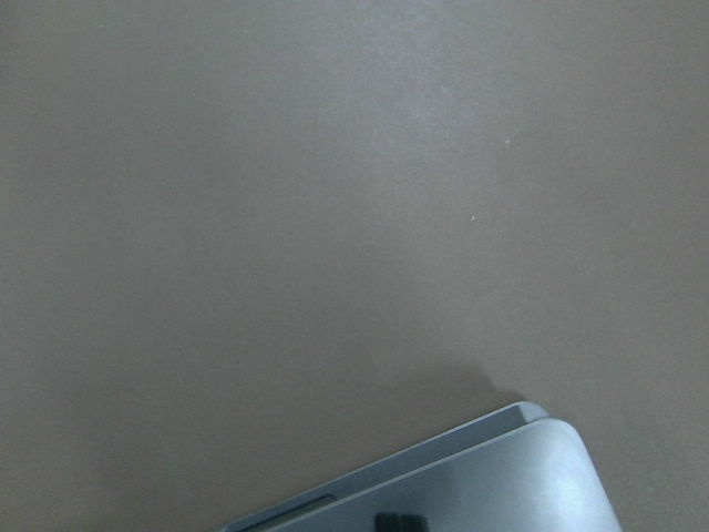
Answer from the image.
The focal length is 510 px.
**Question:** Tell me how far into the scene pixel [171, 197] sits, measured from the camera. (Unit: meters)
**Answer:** The camera is 0.227 m from pixel [171, 197].

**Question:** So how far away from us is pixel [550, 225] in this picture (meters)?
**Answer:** 0.213 m, roughly.

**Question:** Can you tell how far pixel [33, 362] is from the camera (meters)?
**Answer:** Around 0.218 m.

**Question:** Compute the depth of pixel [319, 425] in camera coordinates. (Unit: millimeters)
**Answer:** It's about 206 mm away.

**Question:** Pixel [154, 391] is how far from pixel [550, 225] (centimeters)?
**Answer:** It's about 17.8 cm.

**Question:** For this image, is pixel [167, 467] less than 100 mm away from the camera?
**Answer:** no

